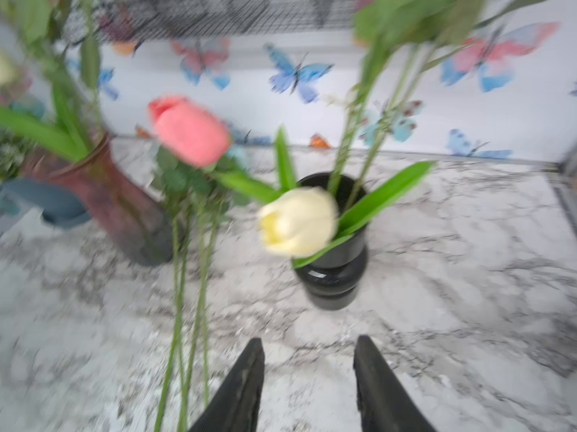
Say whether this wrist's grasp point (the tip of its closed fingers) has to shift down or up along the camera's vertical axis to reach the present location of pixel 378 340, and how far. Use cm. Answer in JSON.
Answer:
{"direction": "down", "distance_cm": 11.0}

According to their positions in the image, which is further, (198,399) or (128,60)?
(128,60)

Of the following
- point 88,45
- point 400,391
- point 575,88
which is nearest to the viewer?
point 400,391

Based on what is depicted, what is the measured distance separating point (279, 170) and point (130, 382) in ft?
1.17

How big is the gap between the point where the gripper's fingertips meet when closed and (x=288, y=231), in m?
0.04

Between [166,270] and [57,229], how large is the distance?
1.013ft

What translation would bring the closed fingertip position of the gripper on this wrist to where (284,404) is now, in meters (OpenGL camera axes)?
(-0.010, -0.170, -0.210)

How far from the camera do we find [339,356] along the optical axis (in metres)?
0.33

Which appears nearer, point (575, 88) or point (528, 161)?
point (575, 88)

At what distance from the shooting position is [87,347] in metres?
0.39

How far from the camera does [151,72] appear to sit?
23.78 inches

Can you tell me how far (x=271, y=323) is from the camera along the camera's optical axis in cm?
36.5

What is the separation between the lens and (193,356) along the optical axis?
0.36 metres

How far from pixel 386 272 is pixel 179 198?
14.68 inches

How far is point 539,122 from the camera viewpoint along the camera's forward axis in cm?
42.7

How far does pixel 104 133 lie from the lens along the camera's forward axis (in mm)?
326

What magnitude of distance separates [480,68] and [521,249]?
0.963 feet

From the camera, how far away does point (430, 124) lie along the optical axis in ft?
1.60

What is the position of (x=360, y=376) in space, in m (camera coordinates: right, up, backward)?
(0.027, -0.055, -0.088)

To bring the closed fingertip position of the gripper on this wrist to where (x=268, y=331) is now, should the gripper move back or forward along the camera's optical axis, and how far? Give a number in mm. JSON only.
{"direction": "forward", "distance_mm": 264}

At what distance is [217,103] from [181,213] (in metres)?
0.28

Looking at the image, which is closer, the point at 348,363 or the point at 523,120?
the point at 348,363

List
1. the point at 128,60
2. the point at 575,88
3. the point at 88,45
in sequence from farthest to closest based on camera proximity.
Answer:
1. the point at 128,60
2. the point at 575,88
3. the point at 88,45

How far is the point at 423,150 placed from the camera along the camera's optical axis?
53.2cm

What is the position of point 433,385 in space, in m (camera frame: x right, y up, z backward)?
(0.180, -0.195, -0.290)

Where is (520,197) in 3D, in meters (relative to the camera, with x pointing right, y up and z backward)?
(0.427, 0.031, -0.419)

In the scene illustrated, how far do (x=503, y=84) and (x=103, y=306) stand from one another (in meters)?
0.78
